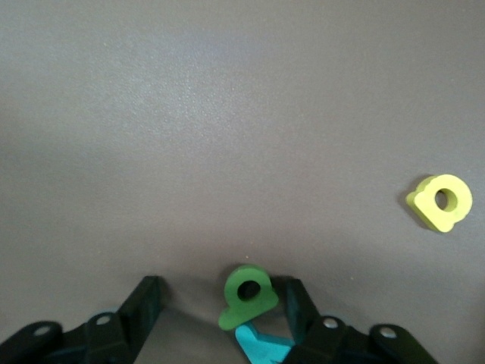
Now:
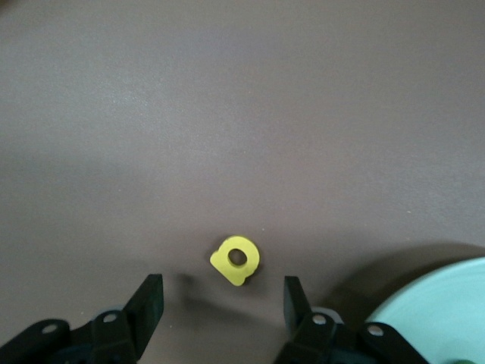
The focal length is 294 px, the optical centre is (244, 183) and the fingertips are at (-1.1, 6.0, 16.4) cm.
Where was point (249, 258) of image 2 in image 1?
[460, 199]
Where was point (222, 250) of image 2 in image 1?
[428, 191]
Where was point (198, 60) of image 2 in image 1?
out of view
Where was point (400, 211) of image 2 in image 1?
out of view
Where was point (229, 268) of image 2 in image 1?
[436, 211]
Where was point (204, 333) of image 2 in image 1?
[397, 291]
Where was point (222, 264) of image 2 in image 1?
[428, 207]
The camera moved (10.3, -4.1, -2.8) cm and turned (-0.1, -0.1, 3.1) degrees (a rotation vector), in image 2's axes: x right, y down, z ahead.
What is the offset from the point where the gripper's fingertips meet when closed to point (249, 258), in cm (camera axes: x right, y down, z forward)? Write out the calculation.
In image 1: (460, 199)
Lens distortion: small
Without the rotation = (460, 199) rotated by (0.1, 0.1, -3.1) degrees = (461, 187)
Shift in x = 461 - 249 = 212 px
Pixels from centre = 461 - 244 = 217 px
Depth = (focal length × move right - pixels from centre × move ahead) / shift = (294 × 10.3 - 217 × (-2.8)) / 212 = (3028.2 - (-607.6)) / 212 = 3635.8 / 212 = 17.2 cm
Right of the camera = (x - centre x) × depth / focal length = (249 - 244) × 17.2 / 294 = 0.3 cm
Down from the camera = (y - centre y) × depth / focal length = (258 - 183) × 17.2 / 294 = 4.4 cm
Offset = (right, down, depth) - fingertips = (0.3, 4.4, 17.2) - (-1.1, 6.0, 16.4) = (1.4, -1.6, 0.8) cm
Between the fingers? maybe
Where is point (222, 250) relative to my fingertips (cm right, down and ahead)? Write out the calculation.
In image 1: (428, 191)
Lens distortion: small
Without the rotation = (428, 191) rotated by (0.1, 0.1, -3.1) degrees = (429, 181)
Shift in x = 429 - 222 = 207 px
Pixels from centre = 429 - 244 = 185 px
Depth = (focal length × move right - pixels from centre × move ahead) / shift = (294 × 10.3 - 185 × (-2.8)) / 207 = (3028.2 - (-518)) / 207 = 3546.2 / 207 = 17.1 cm
Right of the camera = (x - centre x) × depth / focal length = (222 - 244) × 17.1 / 294 = -1.3 cm
Down from the camera = (y - centre y) × depth / focal length = (250 - 183) × 17.1 / 294 = 3.9 cm
Offset = (right, down, depth) - fingertips = (-1.3, 3.9, 17.1) - (-1.1, 6.0, 16.4) = (-0.2, -2.1, 0.7) cm
Between the fingers? no
